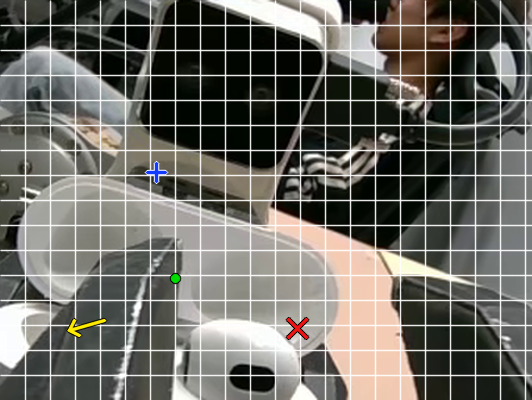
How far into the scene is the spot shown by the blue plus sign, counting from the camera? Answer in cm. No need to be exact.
Approximately 18 cm.

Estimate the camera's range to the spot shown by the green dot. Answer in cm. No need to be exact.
Approximately 9 cm.

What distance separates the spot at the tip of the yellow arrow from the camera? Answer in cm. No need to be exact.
Approximately 7 cm.

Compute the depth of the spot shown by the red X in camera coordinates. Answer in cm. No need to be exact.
Approximately 15 cm.

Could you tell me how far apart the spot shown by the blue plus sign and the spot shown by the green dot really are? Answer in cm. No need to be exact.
Approximately 9 cm.

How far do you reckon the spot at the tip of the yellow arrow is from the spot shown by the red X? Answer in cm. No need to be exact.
Approximately 9 cm.

